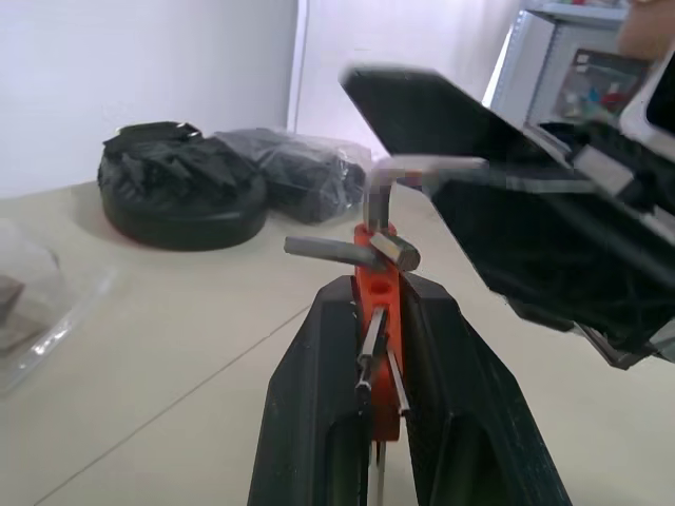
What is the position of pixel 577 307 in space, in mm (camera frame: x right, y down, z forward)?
(48, 10, 83)

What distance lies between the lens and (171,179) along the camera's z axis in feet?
1.515

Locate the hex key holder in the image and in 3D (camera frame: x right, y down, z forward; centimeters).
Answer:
(378, 315), at (0.7, 1.1, 7.6)

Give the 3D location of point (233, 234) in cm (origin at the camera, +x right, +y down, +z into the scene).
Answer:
(-12.1, -2.7, 48.5)

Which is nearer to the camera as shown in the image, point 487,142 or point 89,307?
point 487,142

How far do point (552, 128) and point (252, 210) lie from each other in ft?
1.360

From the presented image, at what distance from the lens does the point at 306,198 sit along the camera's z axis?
1.823ft

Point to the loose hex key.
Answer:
(392, 177)

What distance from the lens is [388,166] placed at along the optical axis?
0.080 m

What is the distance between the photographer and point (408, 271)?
3.32 inches

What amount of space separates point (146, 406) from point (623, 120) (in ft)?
0.985

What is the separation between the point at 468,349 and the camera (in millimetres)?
66

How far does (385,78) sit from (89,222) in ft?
1.551

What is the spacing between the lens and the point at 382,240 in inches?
3.24

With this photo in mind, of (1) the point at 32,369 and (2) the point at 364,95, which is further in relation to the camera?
(1) the point at 32,369

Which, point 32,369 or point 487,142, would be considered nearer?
point 487,142

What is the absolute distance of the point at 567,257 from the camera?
0.078m

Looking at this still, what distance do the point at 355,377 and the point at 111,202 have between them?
0.478 meters

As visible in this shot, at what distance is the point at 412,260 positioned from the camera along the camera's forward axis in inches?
3.16
